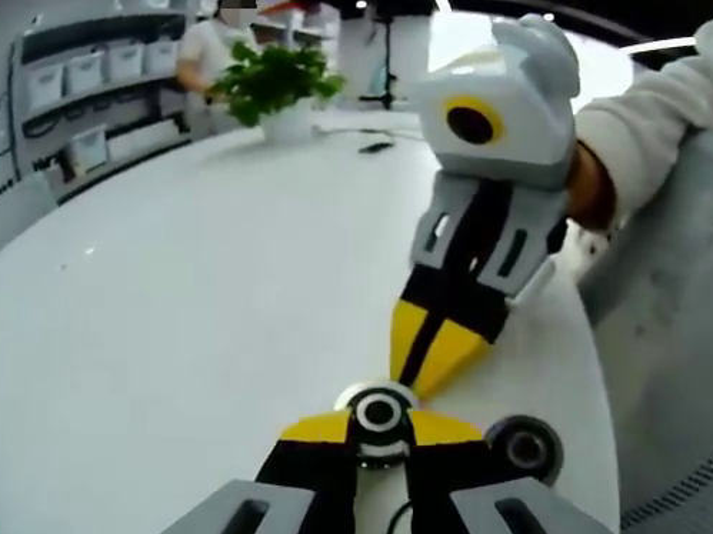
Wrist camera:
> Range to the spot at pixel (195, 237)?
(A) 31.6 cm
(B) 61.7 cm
A
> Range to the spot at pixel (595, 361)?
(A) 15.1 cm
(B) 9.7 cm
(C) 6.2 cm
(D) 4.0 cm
A
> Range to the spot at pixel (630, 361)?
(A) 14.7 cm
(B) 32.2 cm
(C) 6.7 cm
A
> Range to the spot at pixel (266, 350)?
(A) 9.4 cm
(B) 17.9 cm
B
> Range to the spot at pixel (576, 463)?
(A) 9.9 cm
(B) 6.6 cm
A
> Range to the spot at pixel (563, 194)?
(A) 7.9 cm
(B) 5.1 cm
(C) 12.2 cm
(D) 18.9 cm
C
